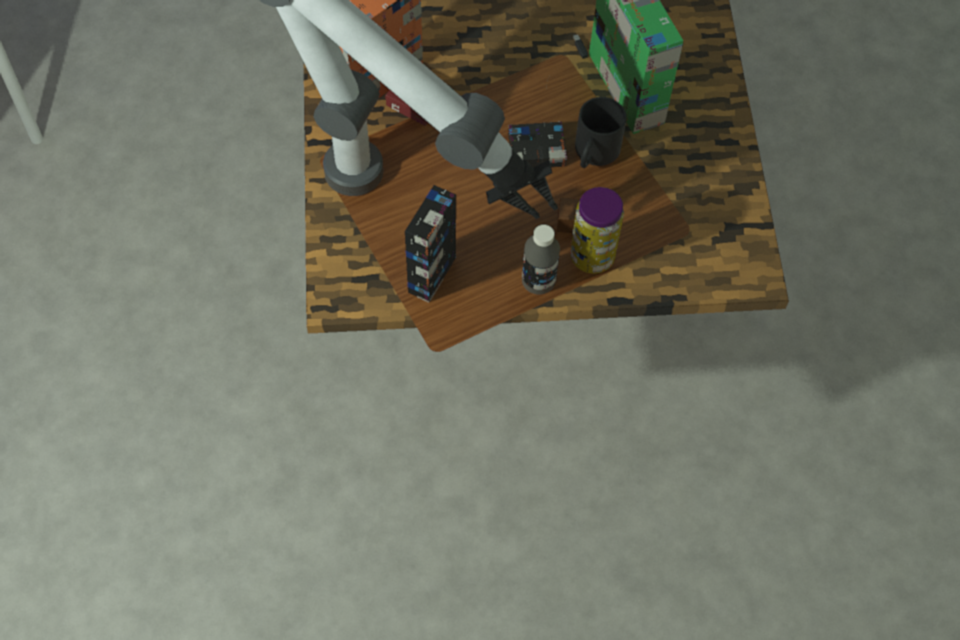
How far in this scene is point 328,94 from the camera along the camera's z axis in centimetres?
208.9

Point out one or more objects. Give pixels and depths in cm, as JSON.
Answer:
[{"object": "bottle", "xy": [540, 261], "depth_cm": 211.8}, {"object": "mug", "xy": [600, 131], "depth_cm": 235.2}]

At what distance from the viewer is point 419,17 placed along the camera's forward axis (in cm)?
229.7

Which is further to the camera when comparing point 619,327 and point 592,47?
point 619,327

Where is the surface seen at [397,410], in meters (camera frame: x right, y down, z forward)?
(-0.179, 0.196, 3.022)

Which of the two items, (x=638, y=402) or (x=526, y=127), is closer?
(x=526, y=127)

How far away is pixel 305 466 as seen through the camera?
2.956 m

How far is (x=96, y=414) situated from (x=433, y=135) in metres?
1.122

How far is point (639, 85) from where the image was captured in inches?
88.66

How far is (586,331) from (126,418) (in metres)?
1.025

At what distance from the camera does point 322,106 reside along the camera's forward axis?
6.913 ft

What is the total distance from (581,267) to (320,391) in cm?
100.0

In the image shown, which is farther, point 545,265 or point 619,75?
point 619,75

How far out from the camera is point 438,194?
206.9 cm

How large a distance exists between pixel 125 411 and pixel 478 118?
1.381 m

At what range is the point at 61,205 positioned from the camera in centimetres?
325.4

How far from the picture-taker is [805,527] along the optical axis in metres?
2.912

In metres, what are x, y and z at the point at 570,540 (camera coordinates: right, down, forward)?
(0.188, 0.457, 2.889)
